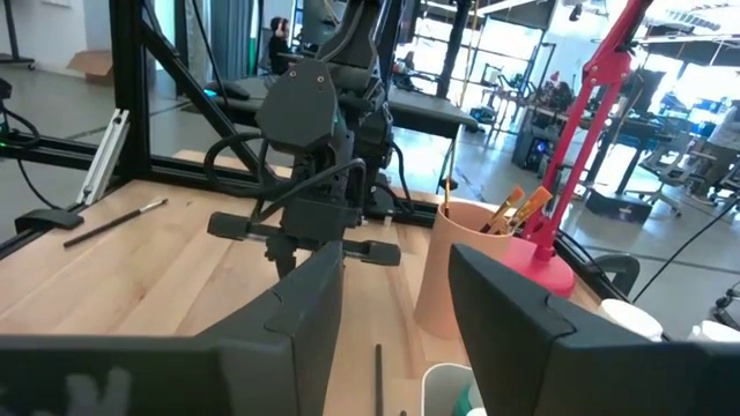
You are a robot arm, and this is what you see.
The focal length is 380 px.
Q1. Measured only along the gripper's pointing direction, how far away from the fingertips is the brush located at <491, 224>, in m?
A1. 0.231m.

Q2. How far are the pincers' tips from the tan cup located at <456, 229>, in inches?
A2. 9.7in.

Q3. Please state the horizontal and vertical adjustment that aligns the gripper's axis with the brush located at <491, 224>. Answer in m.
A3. Right by 0.107m, then down by 0.081m.

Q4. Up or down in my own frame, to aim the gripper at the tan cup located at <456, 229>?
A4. Down.

